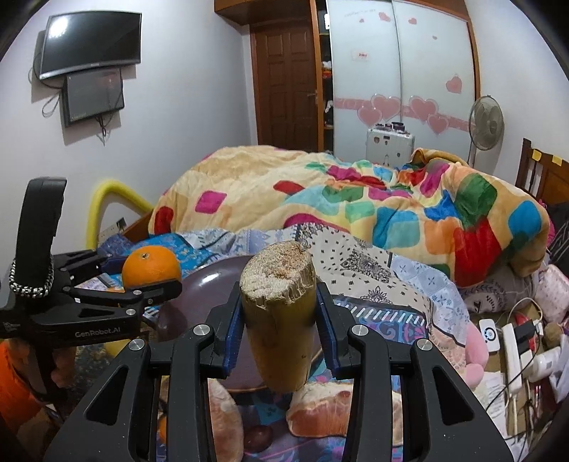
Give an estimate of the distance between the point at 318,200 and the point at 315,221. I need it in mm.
About 108 mm, straight-line.

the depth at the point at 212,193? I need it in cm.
Approximately 63.4 cm.

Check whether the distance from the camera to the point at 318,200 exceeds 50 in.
no

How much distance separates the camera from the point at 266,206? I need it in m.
Estimated at 0.561 m.

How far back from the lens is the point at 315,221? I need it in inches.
The depth is 17.5 in.

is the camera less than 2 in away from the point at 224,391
no

